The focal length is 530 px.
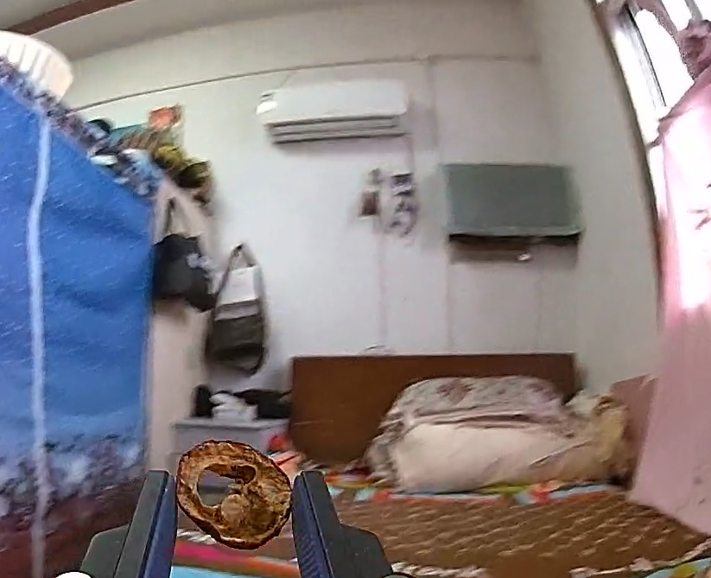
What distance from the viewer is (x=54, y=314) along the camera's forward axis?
1276mm

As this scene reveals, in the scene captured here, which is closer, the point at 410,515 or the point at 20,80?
the point at 20,80

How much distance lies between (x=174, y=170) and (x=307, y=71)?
1087 mm

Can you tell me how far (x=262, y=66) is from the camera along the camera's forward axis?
3021mm

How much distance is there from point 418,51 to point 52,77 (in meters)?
2.19

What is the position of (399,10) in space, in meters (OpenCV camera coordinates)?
(0.364, -1.734, 3.020)

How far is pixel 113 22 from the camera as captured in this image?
3.00m

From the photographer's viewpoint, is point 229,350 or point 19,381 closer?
point 19,381

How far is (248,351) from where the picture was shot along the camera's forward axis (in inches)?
101.93

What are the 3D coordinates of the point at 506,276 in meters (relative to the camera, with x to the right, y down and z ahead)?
(0.774, -0.073, 2.636)

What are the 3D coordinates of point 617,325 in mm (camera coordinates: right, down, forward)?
(1142, 120, 2094)

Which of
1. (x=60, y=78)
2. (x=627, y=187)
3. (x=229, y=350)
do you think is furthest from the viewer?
(x=229, y=350)

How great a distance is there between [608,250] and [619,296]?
231 millimetres

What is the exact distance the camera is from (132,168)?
6.064 ft

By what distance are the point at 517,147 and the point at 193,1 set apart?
212.4 centimetres

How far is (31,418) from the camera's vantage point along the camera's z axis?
1107 mm

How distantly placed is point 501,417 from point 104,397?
1425 mm

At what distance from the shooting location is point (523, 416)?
1939 mm

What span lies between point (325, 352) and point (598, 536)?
175.5cm

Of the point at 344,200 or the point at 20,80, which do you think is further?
the point at 344,200

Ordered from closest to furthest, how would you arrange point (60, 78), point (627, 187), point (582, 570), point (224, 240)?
point (582, 570) → point (60, 78) → point (627, 187) → point (224, 240)

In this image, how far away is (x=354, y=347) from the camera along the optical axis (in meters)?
2.64

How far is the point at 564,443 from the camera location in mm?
1867
